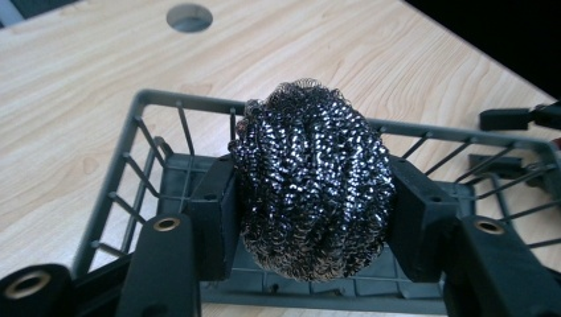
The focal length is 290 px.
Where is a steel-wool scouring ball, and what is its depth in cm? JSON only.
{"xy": [308, 151], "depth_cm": 7.7}
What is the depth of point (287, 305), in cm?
19.0
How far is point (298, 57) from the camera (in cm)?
31.3
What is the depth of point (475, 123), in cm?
30.5
